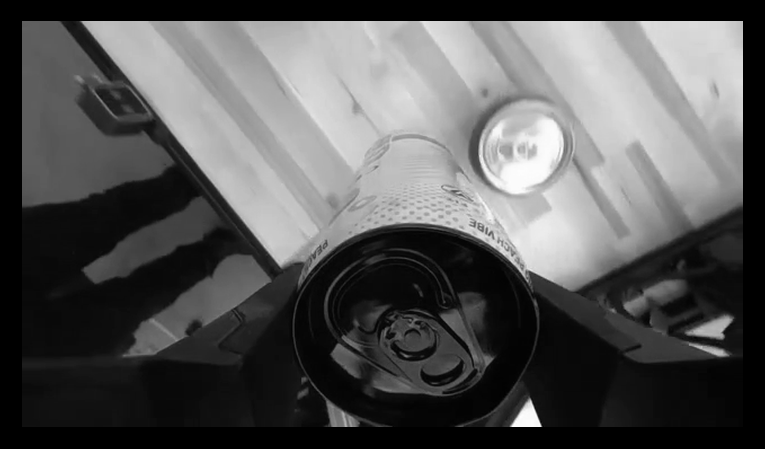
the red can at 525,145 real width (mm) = 58
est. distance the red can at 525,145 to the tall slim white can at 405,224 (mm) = 168
